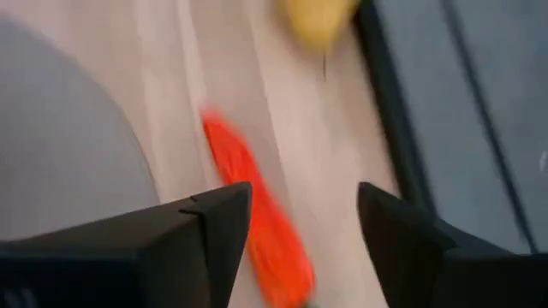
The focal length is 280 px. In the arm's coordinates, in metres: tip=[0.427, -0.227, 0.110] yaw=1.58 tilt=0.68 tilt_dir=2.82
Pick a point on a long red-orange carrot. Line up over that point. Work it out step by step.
Long red-orange carrot: at (282, 265)
Where the gripper would land: (263, 212)
Gap right in the picture ≈ 0.013 m
Gap up in the picture ≈ -0.031 m
Picture right, in the arm's axes = (cos(yaw), sin(yaw)) = (cos(1.58), sin(1.58)) = (-0.009, 1.000)
Picture up, in the arm's axes = (-sin(yaw), cos(yaw)) = (-1.000, -0.009)
Move = gap right · picture right + gap up · picture up = 0.013 · (-0.009, 1.000) + (-0.031) · (-1.000, -0.009) = (0.031, 0.013) m
Goal = tip + move = (0.427, -0.227) + (0.031, 0.013) = (0.458, -0.214) m
Distance to move = √(0.031² + 0.013²) = 0.034 m
Lined up before the move (within 0.02 m)? 0.034 ≥ 0.02, so no
